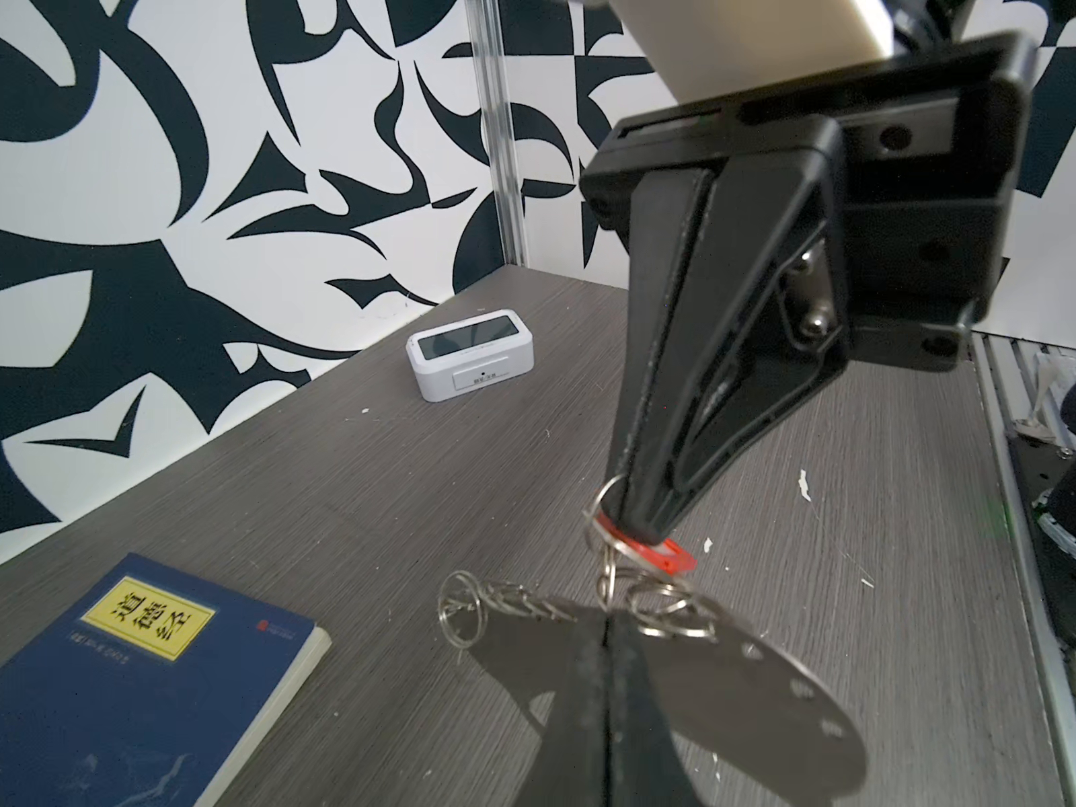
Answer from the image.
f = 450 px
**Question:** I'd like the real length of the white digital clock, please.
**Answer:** 13.3 centimetres

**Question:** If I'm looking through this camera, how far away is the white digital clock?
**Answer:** 50.2 centimetres

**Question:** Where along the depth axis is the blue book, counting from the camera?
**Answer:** 26.5 centimetres

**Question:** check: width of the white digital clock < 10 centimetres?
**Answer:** yep

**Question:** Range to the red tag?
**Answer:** 10.6 centimetres

